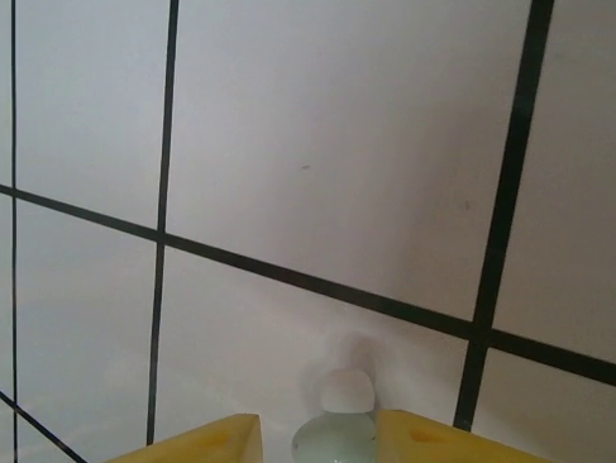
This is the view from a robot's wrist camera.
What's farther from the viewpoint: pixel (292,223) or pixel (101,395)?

Pixel (101,395).

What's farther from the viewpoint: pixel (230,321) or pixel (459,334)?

Pixel (230,321).

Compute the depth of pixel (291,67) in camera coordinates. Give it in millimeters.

121 millimeters.

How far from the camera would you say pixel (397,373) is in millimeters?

109 millimeters.

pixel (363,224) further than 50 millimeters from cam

Yes.

